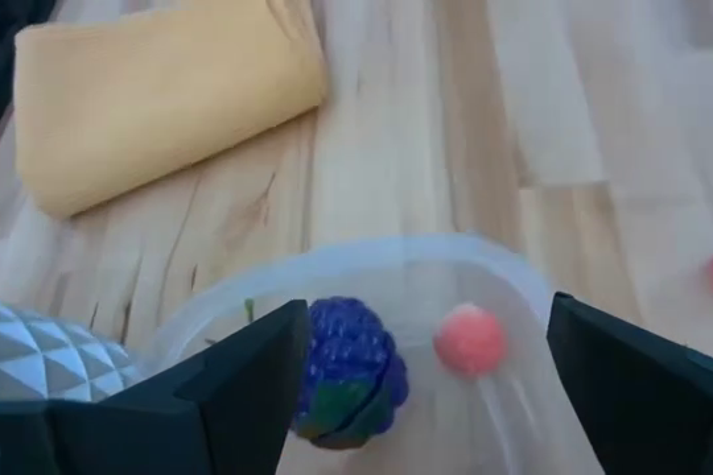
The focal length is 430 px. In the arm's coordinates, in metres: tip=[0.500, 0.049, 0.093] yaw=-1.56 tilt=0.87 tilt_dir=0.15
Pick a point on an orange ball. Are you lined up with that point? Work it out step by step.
Orange ball: pixel (470, 342)
Spot straight below the gripper: (443, 384)
Gap right in the picture ≈ 0.013 m
Gap up in the picture ≈ 0.012 m
Picture right, in the arm's axes = (cos(yaw), sin(yaw)) = (cos(-1.56), sin(-1.56)) = (0.011, -1.000)
Picture up, in the arm's axes = (-sin(yaw), cos(yaw)) = (1.000, 0.011)
Move = gap right · picture right + gap up · picture up = 0.013 · (0.011, -1.000) + 0.012 · (1.000, 0.011) = (0.012, -0.013) m
Target = tip + move = (0.500, 0.049) + (0.012, -0.013) = (0.512, 0.036) m
Distance to move = √(0.012² + (-0.013)²) = 0.018 m
Lined up (within 0.02 m)? 0.018 < 0.02, so yes
